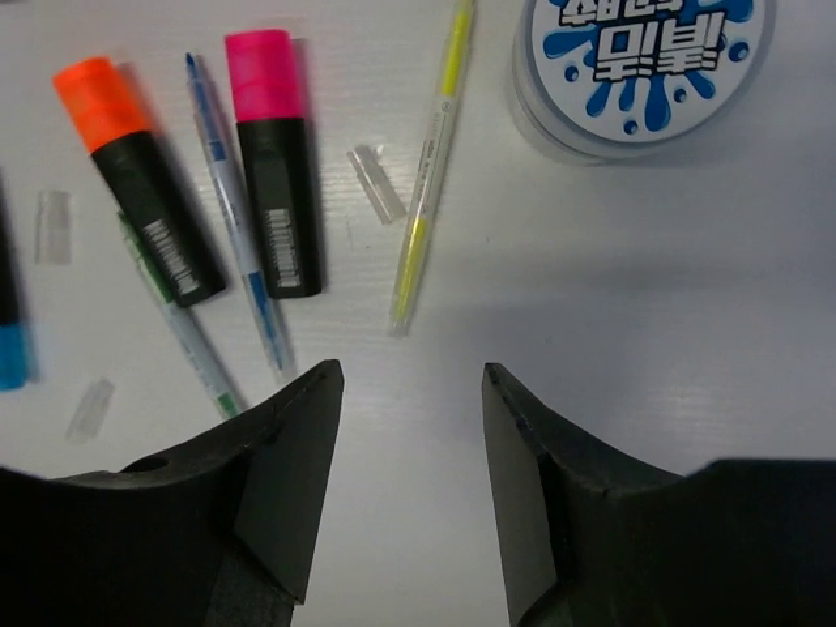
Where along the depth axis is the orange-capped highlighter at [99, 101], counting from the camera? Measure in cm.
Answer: About 20.4 centimetres.
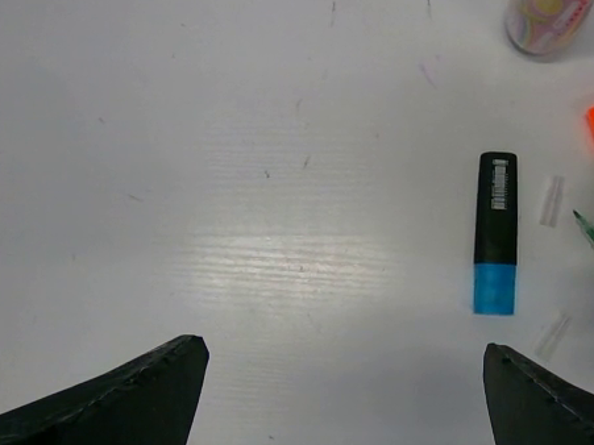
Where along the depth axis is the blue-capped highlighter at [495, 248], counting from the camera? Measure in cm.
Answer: About 32.7 centimetres.
